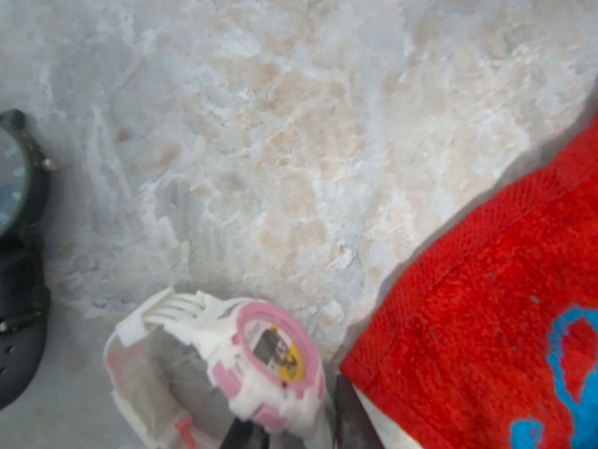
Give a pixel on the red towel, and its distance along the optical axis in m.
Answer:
(557, 290), 0.088 m

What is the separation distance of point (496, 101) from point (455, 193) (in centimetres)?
3.1

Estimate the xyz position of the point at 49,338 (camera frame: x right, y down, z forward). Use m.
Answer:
(-0.083, 0.035, 0.104)

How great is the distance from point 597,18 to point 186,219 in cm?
14.7

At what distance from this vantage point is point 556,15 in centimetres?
9.7

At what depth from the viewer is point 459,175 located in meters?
0.098

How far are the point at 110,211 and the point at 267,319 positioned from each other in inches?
2.53

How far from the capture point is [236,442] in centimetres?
6.9

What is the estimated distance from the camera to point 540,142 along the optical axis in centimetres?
9.7

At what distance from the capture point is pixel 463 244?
0.308 feet

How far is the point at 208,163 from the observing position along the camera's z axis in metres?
0.102

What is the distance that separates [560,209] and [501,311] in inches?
1.32

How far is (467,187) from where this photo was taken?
0.098 m

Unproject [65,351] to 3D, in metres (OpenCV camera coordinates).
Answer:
(-0.077, 0.039, 0.103)

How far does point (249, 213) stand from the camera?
101 millimetres

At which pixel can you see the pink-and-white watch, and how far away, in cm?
[273,362], 7.6 cm
